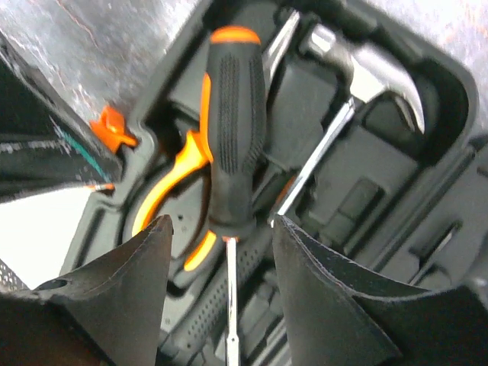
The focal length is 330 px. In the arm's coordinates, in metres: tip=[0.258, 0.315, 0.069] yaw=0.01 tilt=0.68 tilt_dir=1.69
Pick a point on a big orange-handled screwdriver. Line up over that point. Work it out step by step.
Big orange-handled screwdriver: pixel (232, 112)
Spot straight below the gripper: (225, 212)
Gap right in the image ~ 0.003 m
Gap up in the image ~ 0.049 m
Image right, in the arm's axes = (cos(yaw), sin(yaw)) = (cos(0.01), sin(0.01)) = (1.000, 0.010)
Image up, in the arm's axes = (-sin(yaw), cos(yaw)) = (-0.010, 1.000)
Move = gap right * image right + gap up * image up = 0.003 * (1.000, 0.010) + 0.049 * (-0.010, 1.000) = (0.003, 0.049) m
New position = tip + move = (0.258, 0.315) + (0.003, 0.049) = (0.261, 0.364) m
Distance to move = sqrt(0.003**2 + 0.049**2) = 0.049 m
Lined up to begin with (within 0.02 m)? 0.049 >= 0.02, so no
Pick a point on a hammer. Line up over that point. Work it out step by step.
Hammer: pixel (375, 72)
Spot straight below the gripper: (225, 212)
Gap right in the image ~ 0.073 m
Gap up in the image ~ 0.068 m
Image right, in the arm's axes = (cos(yaw), sin(yaw)) = (cos(0.01), sin(0.01)) = (1.000, 0.010)
Image up, in the arm's axes = (-sin(yaw), cos(yaw)) = (-0.010, 1.000)
Move = gap right * image right + gap up * image up = 0.073 * (1.000, 0.010) + 0.068 * (-0.010, 1.000) = (0.072, 0.069) m
New position = tip + move = (0.258, 0.315) + (0.072, 0.069) = (0.330, 0.384) m
Distance to move = sqrt(0.072**2 + 0.069**2) = 0.100 m
Lined up to begin with (within 0.02 m)? 0.100 >= 0.02, so no
